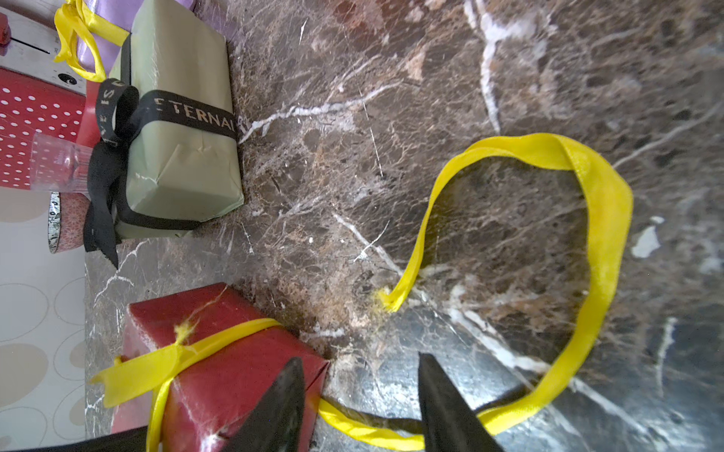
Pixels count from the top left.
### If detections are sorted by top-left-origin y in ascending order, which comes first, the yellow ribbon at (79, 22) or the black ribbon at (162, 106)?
the yellow ribbon

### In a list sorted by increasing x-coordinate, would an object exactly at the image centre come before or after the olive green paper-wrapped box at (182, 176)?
after

